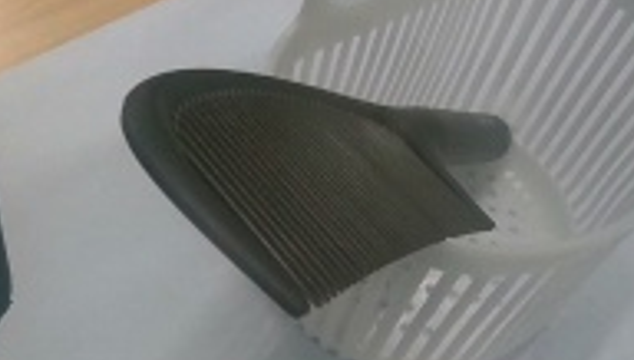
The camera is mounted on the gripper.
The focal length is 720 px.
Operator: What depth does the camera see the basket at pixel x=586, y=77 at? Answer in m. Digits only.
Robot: 0.252
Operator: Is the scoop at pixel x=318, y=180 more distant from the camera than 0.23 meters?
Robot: no
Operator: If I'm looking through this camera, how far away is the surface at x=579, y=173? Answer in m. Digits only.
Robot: 0.265
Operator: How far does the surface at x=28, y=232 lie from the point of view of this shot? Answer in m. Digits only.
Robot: 0.243
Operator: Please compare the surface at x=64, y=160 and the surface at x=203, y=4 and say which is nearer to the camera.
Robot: surface at x=64, y=160
